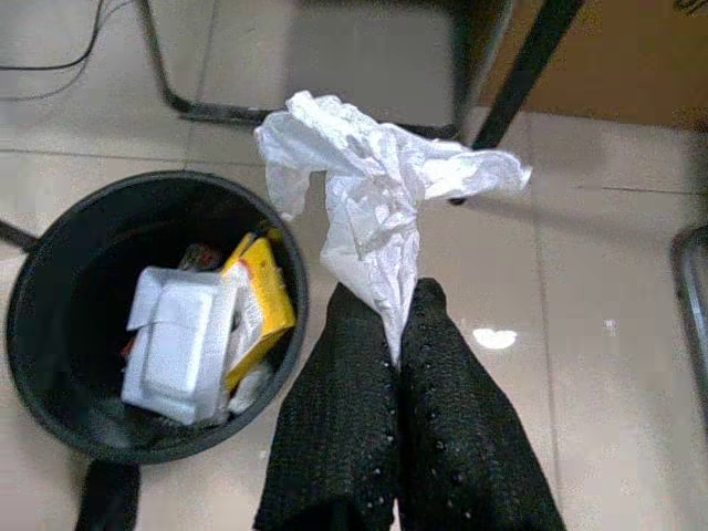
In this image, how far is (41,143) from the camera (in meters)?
0.705

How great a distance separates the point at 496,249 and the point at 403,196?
0.638 meters

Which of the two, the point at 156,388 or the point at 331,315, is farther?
the point at 156,388

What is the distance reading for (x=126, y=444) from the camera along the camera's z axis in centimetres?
39.1

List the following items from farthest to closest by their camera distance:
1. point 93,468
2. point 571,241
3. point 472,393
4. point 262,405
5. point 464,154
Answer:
point 571,241
point 93,468
point 262,405
point 464,154
point 472,393

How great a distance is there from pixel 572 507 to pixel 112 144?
0.861 m

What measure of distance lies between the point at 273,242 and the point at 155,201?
0.124 m

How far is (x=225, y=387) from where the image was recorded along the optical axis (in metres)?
0.476

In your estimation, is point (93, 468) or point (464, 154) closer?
point (464, 154)

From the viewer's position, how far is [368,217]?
82 millimetres

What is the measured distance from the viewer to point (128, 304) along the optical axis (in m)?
0.516

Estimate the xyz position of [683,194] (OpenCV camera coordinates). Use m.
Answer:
(0.550, -0.111, 0.749)

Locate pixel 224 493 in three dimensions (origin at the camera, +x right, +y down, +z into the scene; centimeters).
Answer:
(-17.0, 29.9, 56.7)

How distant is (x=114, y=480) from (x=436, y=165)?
0.629 m

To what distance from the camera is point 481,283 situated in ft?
2.210

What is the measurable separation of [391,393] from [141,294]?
0.484 meters

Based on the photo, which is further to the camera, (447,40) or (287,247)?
(447,40)

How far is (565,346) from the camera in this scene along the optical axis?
655mm

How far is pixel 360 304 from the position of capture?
76 millimetres

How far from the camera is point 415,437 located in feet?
0.193

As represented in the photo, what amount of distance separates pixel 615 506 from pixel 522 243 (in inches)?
14.89

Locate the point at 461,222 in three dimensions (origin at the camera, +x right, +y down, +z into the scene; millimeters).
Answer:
(165, -58, 698)

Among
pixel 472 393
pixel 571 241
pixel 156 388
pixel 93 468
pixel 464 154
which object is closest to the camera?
pixel 472 393
